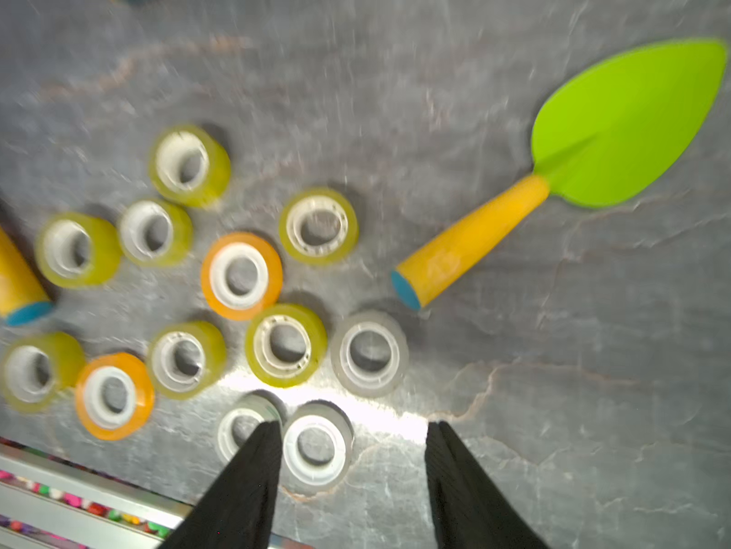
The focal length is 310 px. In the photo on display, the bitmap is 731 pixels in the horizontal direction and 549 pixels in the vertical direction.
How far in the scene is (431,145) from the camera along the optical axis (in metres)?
0.201

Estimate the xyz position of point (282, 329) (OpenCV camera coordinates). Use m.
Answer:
(-0.056, 0.034, 0.204)

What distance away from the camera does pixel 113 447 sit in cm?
21.0

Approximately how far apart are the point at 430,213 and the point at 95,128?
0.822 feet

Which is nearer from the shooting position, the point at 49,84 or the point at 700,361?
the point at 700,361

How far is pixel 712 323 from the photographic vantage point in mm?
191

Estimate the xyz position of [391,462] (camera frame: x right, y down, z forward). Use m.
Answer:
(0.016, 0.111, 0.199)

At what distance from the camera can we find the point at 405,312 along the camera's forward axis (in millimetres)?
200

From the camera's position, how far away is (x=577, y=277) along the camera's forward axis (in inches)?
7.67

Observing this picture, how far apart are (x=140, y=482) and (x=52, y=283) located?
0.491 ft

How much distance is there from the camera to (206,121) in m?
0.209

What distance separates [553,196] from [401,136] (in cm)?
10.1

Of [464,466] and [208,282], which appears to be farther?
[208,282]

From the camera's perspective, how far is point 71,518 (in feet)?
0.698

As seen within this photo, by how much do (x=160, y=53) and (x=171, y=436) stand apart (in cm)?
25.4

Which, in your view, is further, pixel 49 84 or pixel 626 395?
pixel 49 84

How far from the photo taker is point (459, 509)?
72 mm

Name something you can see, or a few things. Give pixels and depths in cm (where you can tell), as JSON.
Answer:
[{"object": "flat-lying clear tape rolls", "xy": [315, 447]}, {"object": "toy trowel", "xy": [621, 123], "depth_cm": 18.8}, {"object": "white-cored tape rolls", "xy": [319, 337], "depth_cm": 19.4}]
